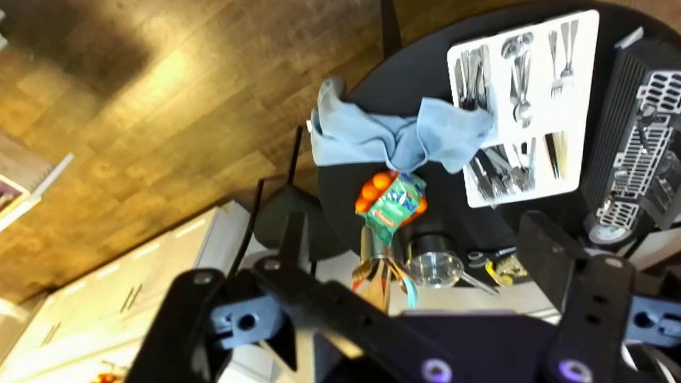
white cutlery tray position in the image	(542, 119)
round black table pixel	(404, 80)
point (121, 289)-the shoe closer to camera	shoe not found
